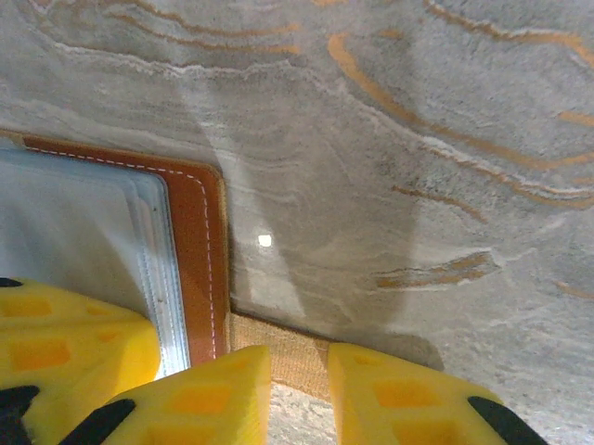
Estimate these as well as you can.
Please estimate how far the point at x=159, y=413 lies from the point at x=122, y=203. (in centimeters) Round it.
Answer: 5cm
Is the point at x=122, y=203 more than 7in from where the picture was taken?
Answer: no
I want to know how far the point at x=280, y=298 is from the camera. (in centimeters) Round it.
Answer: 9cm
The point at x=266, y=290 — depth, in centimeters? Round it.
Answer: 9cm
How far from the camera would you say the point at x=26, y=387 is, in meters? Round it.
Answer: 0.06m
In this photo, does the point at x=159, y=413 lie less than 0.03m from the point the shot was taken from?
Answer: no
